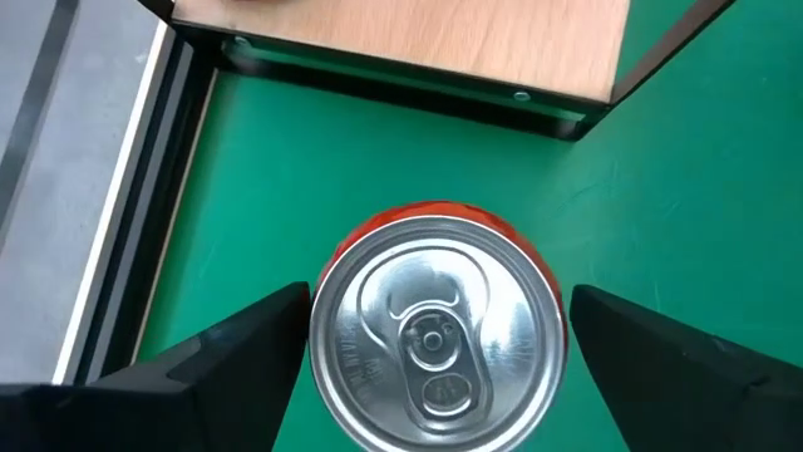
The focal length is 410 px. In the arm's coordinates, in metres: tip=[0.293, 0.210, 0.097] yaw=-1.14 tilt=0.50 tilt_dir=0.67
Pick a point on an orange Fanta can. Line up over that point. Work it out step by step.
Orange Fanta can: at (436, 332)
Spot straight below the gripper: (442, 300)
Error right in the image: about 0.000 m
Error up in the image: about -0.005 m
Image right, in the arm's axes = (cos(yaw), sin(yaw)) = (cos(-1.14), sin(-1.14)) = (0.418, -0.909)
Image up, in the arm's axes = (-sin(yaw), cos(yaw)) = (0.909, 0.418)
Move = error right * image right + error up * image up = 0.000 * (0.418, -0.909) + (-0.005) * (0.909, 0.418) = (-0.005, -0.002) m
Goal = tip + move = (0.293, 0.210) + (-0.005, -0.002) = (0.288, 0.208) m
Distance to move = sqrt((-0.005)^2 + (-0.002)^2) = 0.005 m
Lined up before the move (within 0.02 m)? 0.005 < 0.02, so yes
